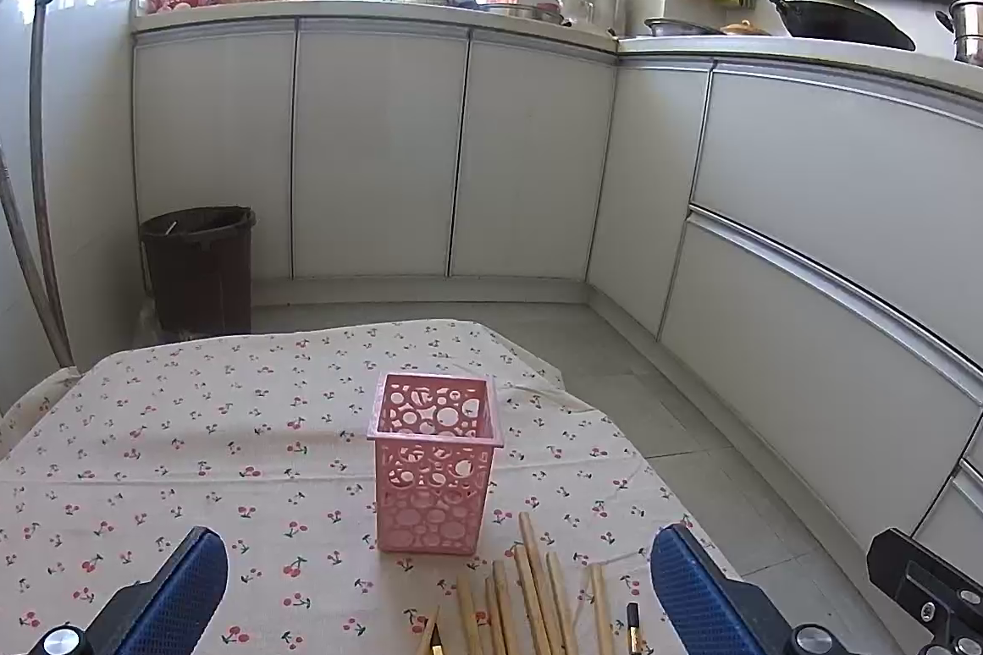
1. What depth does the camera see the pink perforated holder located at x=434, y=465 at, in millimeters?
Maybe 308mm.
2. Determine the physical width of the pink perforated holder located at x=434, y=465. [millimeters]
Looks like 69mm.
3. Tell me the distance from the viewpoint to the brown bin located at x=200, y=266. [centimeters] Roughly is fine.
Close to 93cm.
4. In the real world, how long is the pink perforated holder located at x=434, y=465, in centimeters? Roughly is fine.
12cm or so.
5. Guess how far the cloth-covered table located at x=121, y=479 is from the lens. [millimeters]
That's 373mm.
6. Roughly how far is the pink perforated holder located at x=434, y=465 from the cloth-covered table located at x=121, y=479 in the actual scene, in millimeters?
About 273mm.
